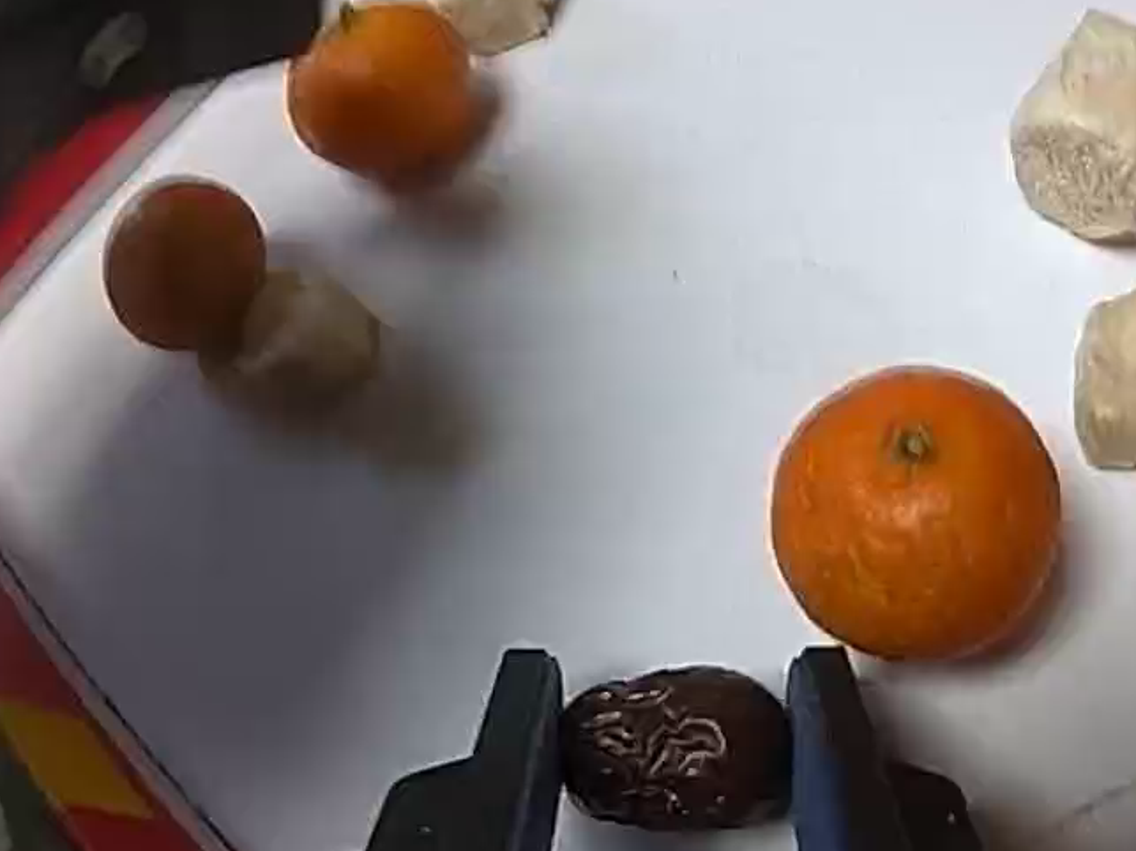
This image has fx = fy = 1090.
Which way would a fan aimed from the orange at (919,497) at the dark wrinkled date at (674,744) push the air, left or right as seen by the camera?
Left
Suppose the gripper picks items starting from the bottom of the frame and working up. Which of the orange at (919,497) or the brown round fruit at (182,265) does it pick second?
The brown round fruit
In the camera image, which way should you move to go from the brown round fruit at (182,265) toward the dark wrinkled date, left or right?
Right
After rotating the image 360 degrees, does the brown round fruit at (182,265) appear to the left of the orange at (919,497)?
Yes
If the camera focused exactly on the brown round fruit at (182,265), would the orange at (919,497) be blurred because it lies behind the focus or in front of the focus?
In front of the focus
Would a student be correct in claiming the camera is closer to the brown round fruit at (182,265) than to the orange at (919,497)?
No
